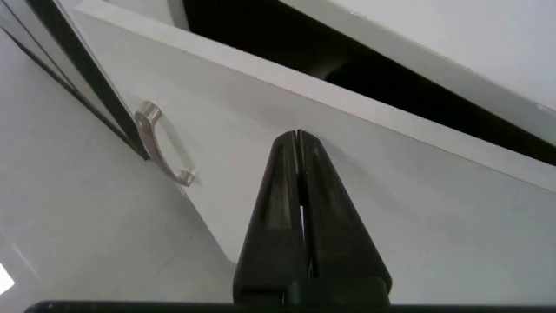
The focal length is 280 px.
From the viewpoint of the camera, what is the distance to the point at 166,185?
95.7 cm

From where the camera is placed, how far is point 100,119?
1063 millimetres

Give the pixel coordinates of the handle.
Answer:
(155,151)
